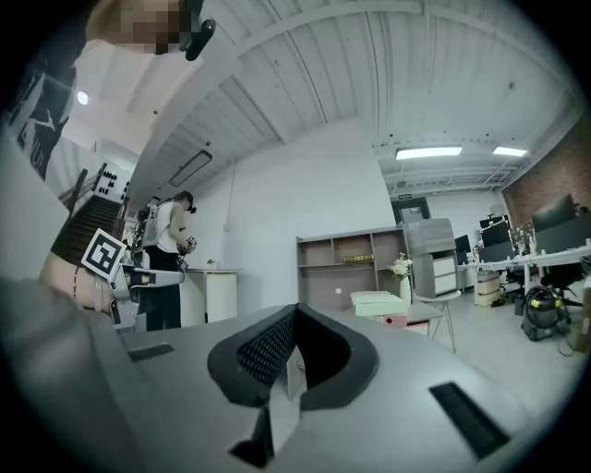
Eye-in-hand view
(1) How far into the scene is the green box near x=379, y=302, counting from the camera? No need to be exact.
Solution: 56 cm
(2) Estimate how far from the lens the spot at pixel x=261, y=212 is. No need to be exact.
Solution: 162 cm
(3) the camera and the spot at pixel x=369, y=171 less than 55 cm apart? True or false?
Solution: false
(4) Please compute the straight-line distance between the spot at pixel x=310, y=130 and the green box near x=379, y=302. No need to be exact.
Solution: 206 cm
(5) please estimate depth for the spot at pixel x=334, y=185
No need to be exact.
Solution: 133 cm
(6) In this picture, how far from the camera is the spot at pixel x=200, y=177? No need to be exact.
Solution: 239 cm
